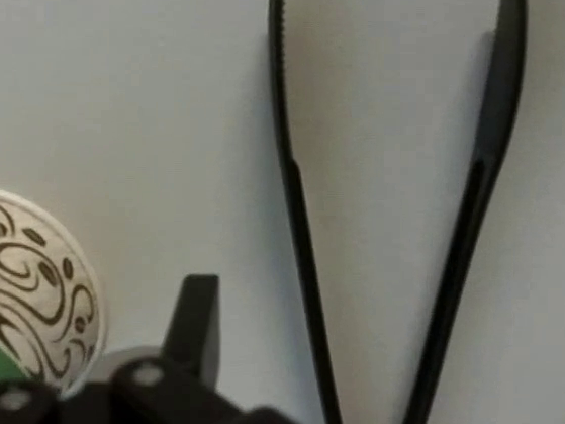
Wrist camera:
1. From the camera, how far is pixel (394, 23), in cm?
23.4 cm
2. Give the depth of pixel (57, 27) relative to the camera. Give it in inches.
9.1 in
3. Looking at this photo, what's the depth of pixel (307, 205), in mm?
250 mm
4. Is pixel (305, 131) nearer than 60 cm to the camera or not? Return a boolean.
true
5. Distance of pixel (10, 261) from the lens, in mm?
219 mm
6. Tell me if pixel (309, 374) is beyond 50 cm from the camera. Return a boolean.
false
